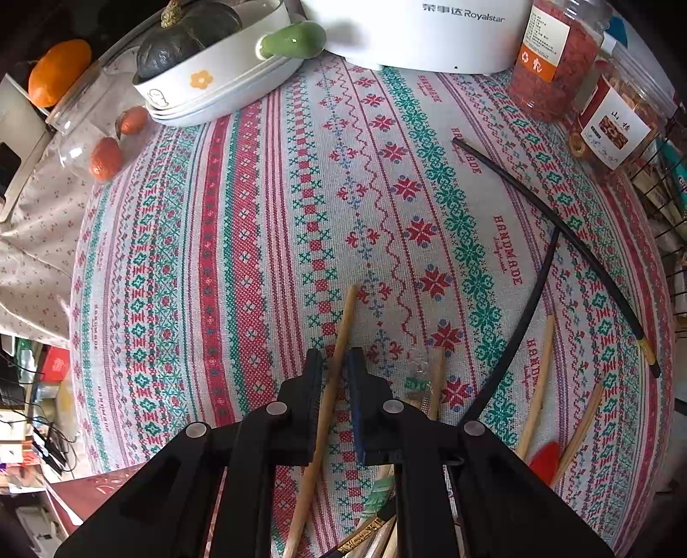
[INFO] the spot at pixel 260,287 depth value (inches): 5.5
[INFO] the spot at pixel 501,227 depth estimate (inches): 5.0
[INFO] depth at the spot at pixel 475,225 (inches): 5.1
